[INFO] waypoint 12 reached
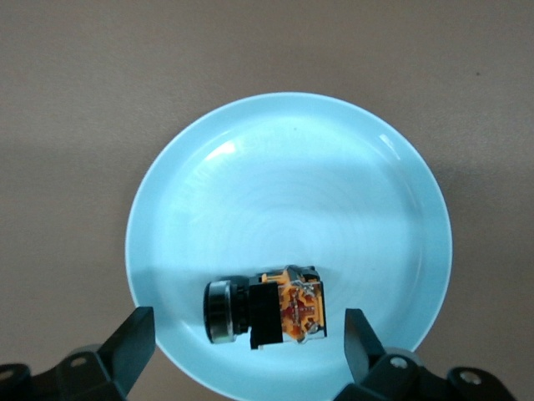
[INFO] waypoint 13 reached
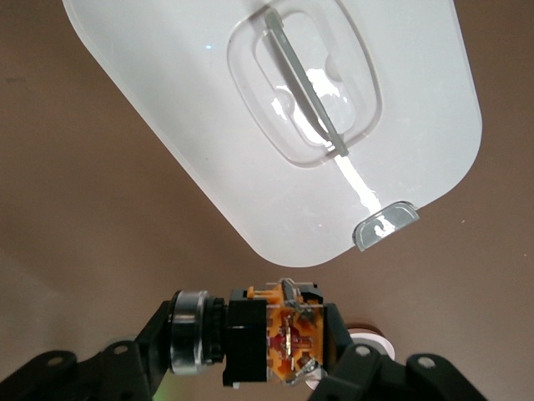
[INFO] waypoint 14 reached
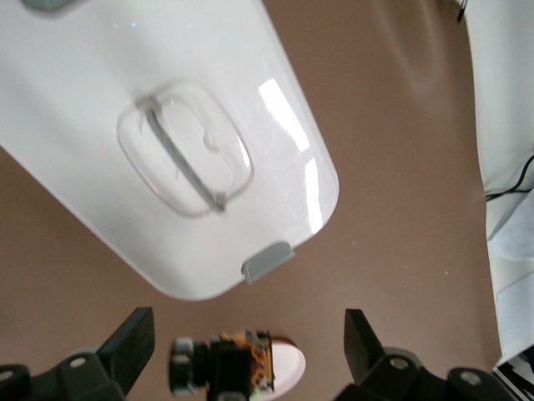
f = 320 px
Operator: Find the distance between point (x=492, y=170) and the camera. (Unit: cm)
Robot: 64.0 centimetres
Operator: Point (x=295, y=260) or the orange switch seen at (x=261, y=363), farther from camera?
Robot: point (x=295, y=260)
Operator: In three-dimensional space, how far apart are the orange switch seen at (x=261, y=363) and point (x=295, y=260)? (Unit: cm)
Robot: 33.4 centimetres
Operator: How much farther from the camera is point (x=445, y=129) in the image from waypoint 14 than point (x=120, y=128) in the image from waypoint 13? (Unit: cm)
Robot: 17.4 centimetres
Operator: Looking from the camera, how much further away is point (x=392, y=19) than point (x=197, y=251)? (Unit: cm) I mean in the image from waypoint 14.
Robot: 9.9 centimetres
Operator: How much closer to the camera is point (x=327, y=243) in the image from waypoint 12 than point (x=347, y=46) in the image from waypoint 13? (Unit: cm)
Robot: 3.9 centimetres
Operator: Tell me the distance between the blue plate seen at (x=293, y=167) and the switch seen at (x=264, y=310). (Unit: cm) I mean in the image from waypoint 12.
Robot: 8.3 centimetres
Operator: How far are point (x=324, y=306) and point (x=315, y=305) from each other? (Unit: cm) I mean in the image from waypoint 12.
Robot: 0.7 centimetres
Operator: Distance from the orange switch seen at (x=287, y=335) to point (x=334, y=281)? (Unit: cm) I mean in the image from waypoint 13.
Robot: 42.4 centimetres
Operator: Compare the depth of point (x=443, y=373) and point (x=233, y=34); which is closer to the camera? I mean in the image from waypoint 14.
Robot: point (x=233, y=34)
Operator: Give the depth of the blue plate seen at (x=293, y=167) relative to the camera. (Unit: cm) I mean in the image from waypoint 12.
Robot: 19.0 centimetres
